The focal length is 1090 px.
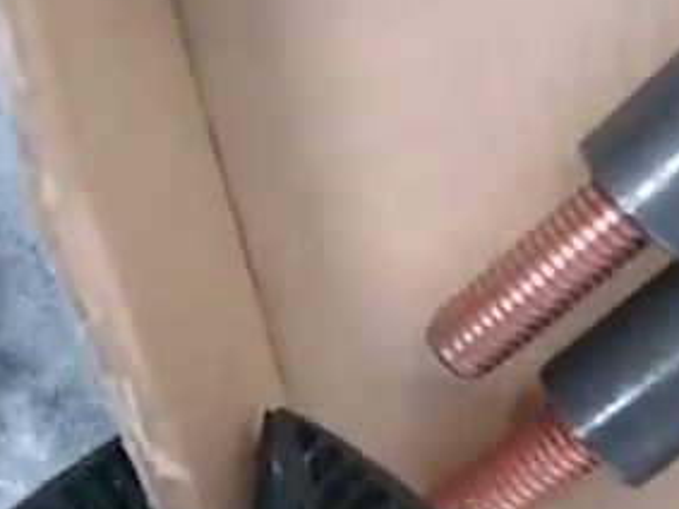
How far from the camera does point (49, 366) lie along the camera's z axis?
14.6 centimetres

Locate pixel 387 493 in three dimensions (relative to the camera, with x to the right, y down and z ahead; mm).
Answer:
(5, 25, 112)

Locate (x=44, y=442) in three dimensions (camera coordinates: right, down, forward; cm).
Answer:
(-4.1, 2.6, 15.0)

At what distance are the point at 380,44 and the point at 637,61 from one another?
0.102 ft

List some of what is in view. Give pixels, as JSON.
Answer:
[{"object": "box", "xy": [58, 54]}]

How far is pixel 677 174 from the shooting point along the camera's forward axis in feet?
0.391

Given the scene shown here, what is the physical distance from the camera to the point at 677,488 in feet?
0.488

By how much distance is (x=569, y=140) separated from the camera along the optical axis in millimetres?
134

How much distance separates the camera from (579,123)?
134mm

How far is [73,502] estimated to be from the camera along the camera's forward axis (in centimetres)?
10.8

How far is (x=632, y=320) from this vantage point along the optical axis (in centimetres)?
13.3

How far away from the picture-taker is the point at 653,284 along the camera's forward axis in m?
0.134
